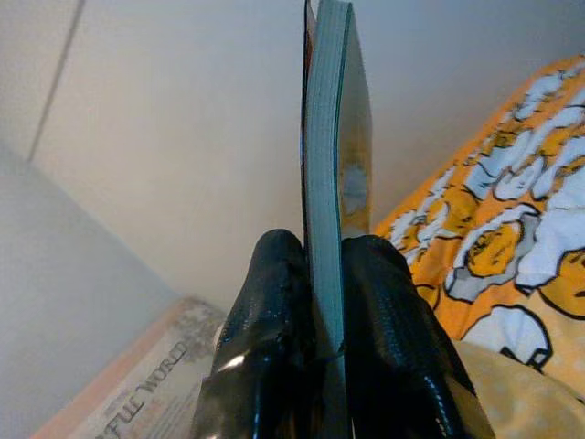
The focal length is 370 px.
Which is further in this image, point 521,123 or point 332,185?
point 521,123

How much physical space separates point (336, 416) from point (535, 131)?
0.889 m

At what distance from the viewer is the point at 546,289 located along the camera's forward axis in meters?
0.408

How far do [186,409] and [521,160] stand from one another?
1.447 metres

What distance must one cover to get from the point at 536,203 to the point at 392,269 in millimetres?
596

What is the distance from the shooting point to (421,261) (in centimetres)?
72.9

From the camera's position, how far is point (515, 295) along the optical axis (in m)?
0.446

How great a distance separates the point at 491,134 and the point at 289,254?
109.5cm

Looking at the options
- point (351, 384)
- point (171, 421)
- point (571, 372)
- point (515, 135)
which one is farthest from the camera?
point (171, 421)

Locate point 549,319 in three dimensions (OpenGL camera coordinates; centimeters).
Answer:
(25.9, -10.4, -37.4)

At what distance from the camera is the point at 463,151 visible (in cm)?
113.2

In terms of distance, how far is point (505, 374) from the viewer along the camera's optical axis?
1.074 feet

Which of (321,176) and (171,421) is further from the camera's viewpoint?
(171,421)

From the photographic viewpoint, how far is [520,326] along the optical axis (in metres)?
0.402

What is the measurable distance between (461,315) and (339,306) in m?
0.522

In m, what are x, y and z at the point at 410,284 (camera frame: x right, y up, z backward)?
(0.023, -0.013, -0.072)

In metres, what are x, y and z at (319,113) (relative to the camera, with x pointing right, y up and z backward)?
(0.006, 0.023, -0.084)

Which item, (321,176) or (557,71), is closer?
(321,176)

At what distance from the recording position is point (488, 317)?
46.2 cm

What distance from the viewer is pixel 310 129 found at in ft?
0.274

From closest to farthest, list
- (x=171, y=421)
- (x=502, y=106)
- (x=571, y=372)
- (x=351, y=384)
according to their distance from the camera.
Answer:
(x=351, y=384)
(x=571, y=372)
(x=502, y=106)
(x=171, y=421)

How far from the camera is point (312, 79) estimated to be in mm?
85

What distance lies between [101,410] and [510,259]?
4.963ft
